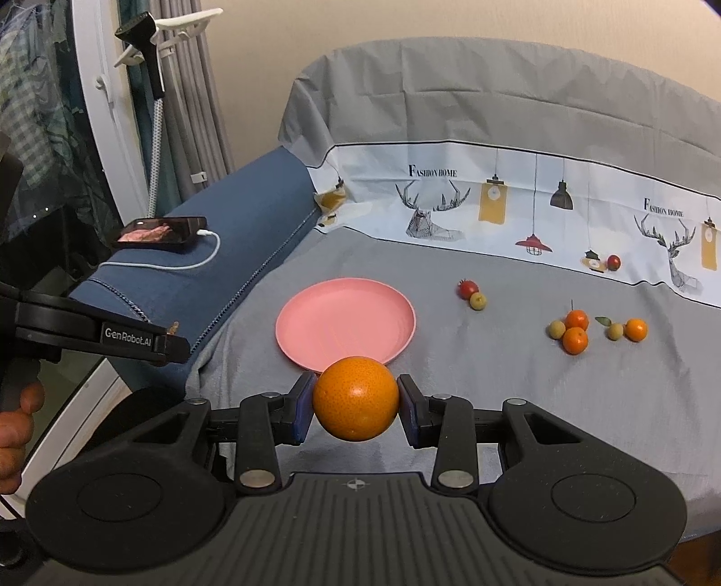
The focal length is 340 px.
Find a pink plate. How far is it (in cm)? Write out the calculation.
Position in the image: (334, 320)
Endpoints: (275, 332), (414, 313)
Size in pixels = √((414 − 275)² + (332 − 313)²) = 140 px
Actual size ≈ 20.0 cm
Distance from the camera = focal length × actual size ÷ size in pixels = 340 × 20.0 ÷ 140 = 48.6 cm
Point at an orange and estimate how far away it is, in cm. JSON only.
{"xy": [356, 397], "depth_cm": 11.6}
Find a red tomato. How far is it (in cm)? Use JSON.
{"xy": [467, 287], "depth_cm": 52.8}
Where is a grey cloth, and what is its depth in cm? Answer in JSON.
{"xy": [629, 389], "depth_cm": 34.2}
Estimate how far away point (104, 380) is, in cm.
94.2
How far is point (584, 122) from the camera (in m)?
0.563
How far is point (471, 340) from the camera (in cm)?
45.8
